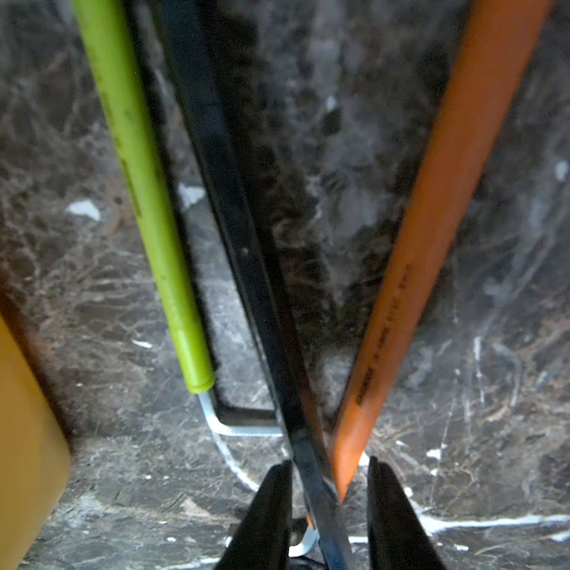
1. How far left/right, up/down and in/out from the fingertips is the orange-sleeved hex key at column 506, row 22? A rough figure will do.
Right 27 mm / up 100 mm / back 1 mm
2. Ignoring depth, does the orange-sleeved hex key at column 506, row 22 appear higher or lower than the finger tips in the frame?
Higher
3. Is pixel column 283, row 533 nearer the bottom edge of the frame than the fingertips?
Yes
